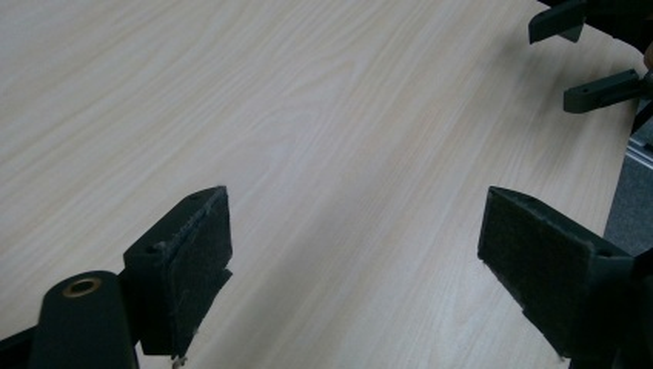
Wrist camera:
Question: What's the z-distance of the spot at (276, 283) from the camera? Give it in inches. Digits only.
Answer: 8.1

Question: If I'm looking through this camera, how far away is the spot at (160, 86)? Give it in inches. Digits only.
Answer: 10.3

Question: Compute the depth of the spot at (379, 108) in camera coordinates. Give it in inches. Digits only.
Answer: 10.9

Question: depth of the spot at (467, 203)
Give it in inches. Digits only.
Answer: 9.7

